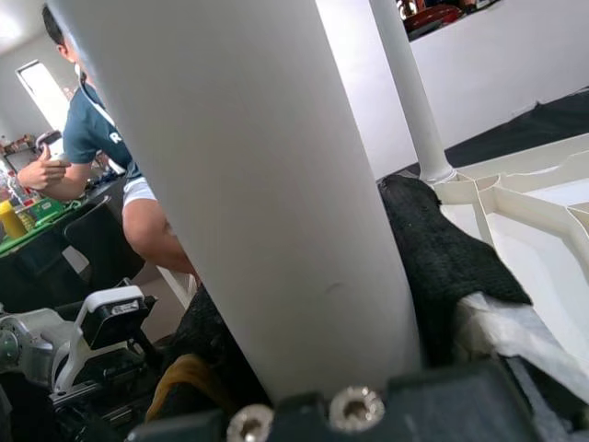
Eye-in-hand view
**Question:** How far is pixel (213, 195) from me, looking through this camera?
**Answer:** Depth: 66 millimetres.

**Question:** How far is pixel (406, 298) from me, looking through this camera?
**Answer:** 63 millimetres.

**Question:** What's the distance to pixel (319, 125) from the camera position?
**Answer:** Roughly 67 millimetres from the viewpoint.

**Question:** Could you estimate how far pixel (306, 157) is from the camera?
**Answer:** Estimated at 66 millimetres.

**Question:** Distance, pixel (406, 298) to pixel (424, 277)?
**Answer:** The distance is about 5 millimetres.

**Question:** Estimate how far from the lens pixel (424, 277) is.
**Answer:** About 62 millimetres from the camera.

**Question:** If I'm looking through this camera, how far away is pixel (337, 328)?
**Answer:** The depth is 58 millimetres.

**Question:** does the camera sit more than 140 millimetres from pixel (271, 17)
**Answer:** No

